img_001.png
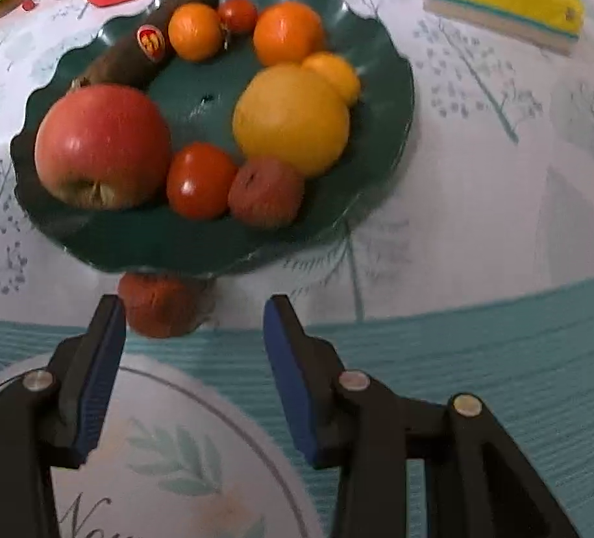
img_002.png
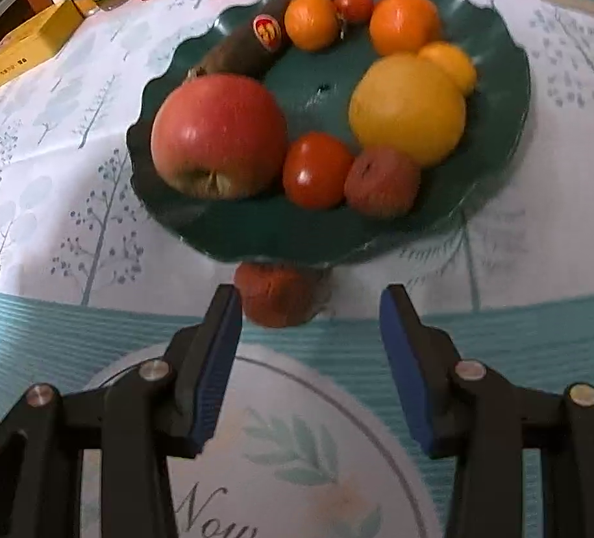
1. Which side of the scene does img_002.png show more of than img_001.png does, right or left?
left
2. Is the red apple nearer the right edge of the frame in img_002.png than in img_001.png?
yes
